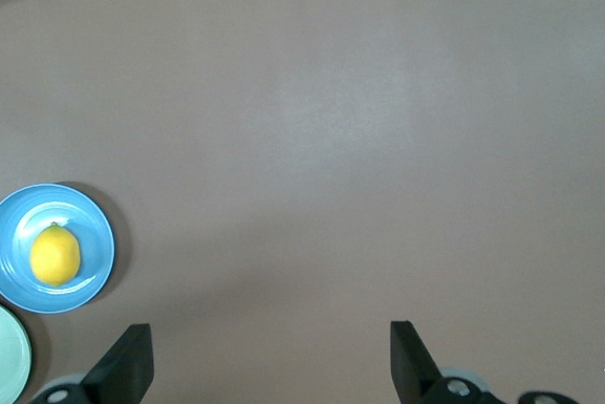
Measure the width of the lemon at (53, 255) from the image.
7.7cm wide.

